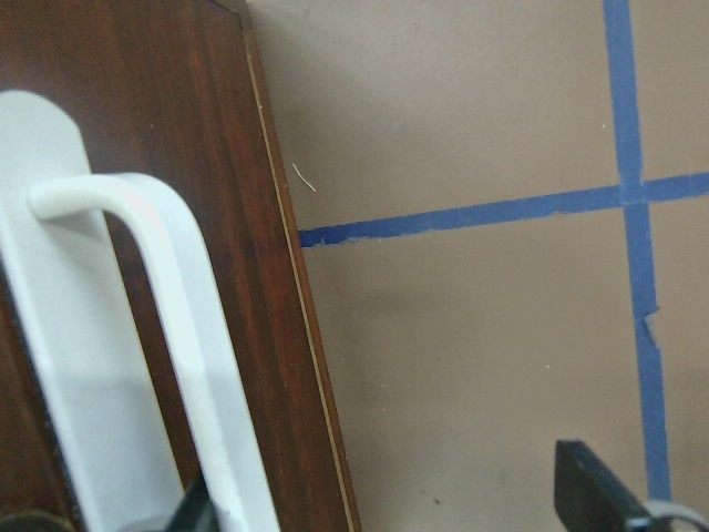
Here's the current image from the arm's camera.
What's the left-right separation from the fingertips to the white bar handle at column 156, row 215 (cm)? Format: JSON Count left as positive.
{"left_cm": 6.0}
